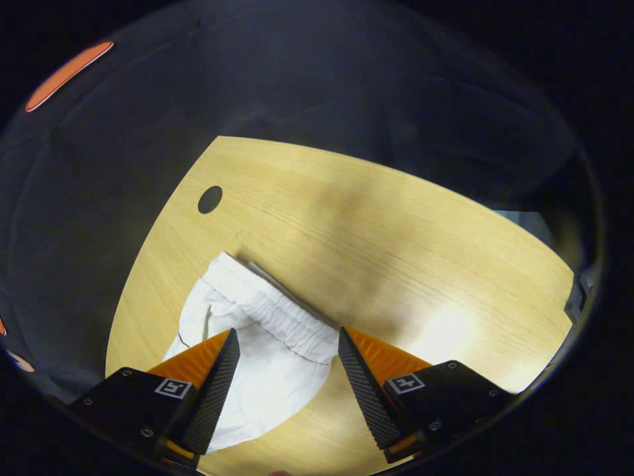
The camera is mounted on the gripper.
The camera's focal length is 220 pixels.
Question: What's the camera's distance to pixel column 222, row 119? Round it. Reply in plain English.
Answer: The range from the camera to pixel column 222, row 119 is 34 centimetres.

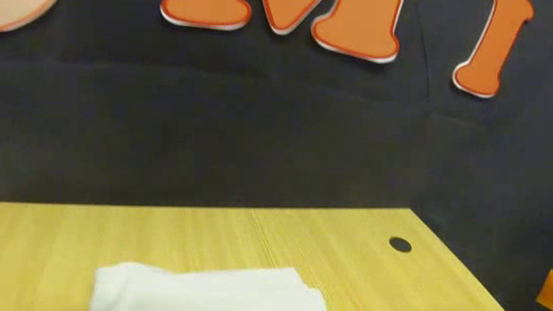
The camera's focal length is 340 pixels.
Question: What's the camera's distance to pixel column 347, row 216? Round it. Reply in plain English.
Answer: The range from the camera to pixel column 347, row 216 is 68 centimetres.

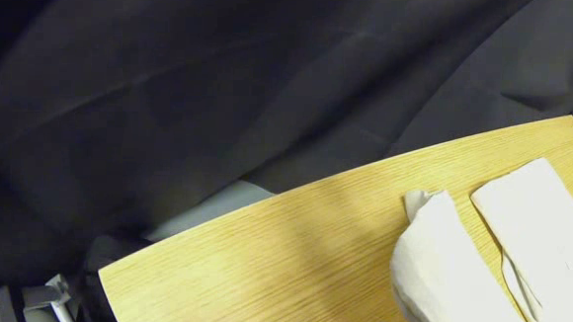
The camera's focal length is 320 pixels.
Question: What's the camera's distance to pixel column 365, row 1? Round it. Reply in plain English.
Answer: The range from the camera to pixel column 365, row 1 is 42 centimetres.

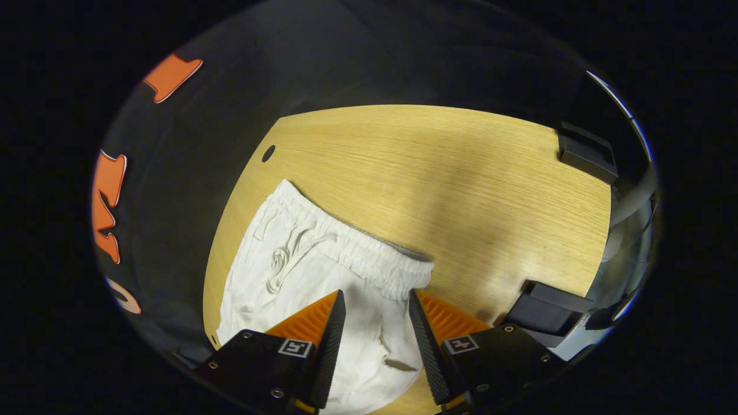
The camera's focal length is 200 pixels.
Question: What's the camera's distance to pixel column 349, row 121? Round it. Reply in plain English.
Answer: The range from the camera to pixel column 349, row 121 is 27 centimetres.

